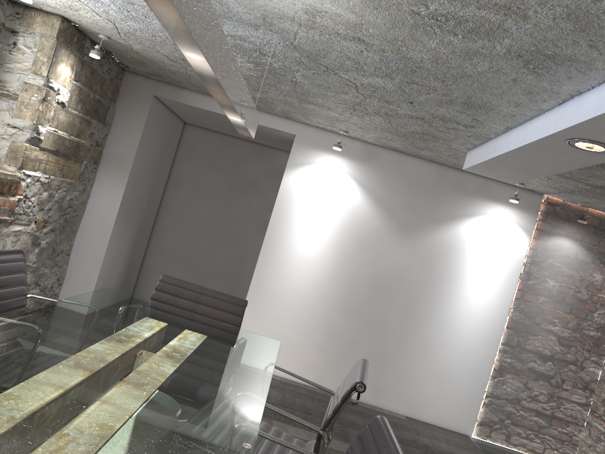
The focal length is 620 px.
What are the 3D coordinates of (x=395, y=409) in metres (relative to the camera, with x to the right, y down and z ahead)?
(0.79, 1.56, 5.31)

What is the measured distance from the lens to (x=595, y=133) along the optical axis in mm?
2624

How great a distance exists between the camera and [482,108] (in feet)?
10.7

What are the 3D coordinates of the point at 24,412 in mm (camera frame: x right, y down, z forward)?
(-606, 404, 1338)

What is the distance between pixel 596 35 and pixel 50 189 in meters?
3.78

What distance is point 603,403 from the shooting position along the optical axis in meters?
3.46

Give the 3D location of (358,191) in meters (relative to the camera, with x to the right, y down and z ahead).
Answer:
(0.48, -0.30, 5.32)

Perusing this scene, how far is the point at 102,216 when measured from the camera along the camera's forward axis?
5.35 meters

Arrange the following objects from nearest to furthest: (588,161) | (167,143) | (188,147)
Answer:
(588,161) < (167,143) < (188,147)

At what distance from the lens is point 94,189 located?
535 cm

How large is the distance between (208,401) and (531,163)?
2.55 metres

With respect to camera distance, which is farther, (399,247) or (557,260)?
(399,247)

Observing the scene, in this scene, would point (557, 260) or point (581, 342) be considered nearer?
point (581, 342)

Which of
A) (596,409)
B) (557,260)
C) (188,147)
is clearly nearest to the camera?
(596,409)

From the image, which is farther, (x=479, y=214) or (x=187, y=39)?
(x=479, y=214)

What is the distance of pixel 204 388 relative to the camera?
1.91 metres

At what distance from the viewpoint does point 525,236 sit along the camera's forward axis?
5310mm

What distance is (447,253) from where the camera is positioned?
17.4 ft

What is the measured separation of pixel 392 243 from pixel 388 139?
3.05 ft

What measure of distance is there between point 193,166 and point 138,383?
5120mm

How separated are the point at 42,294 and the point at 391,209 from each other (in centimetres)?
297

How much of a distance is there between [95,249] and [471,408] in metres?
3.51

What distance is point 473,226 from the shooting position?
17.4 feet
